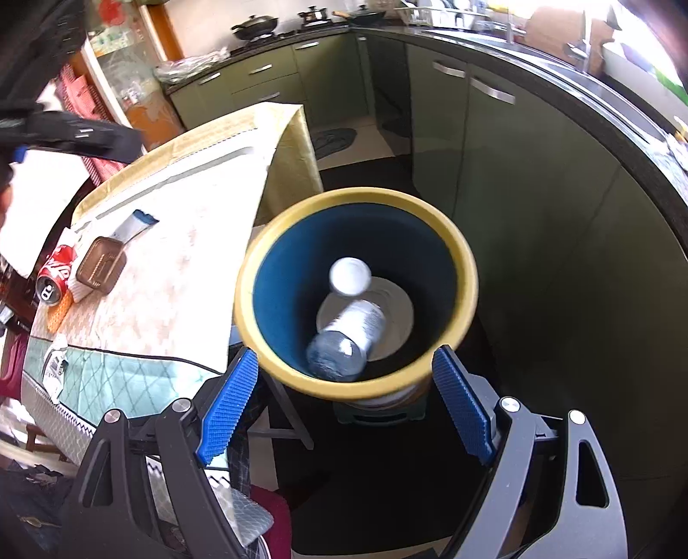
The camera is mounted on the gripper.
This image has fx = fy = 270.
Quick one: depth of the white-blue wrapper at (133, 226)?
0.26 m.
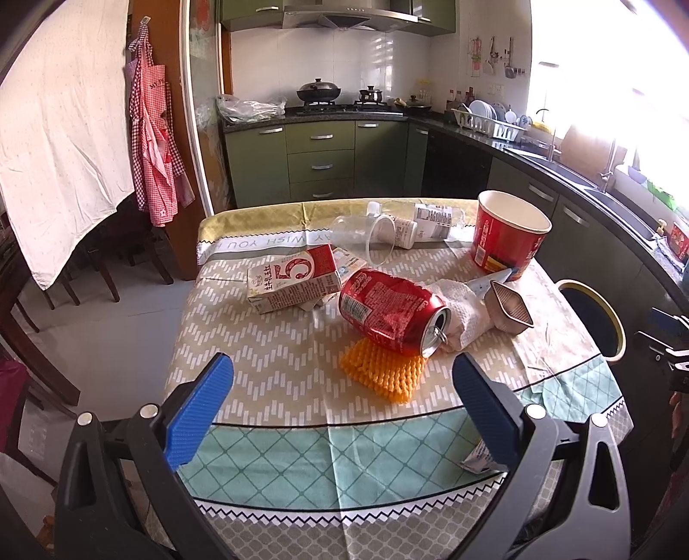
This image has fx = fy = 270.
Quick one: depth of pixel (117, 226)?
1.06 m.
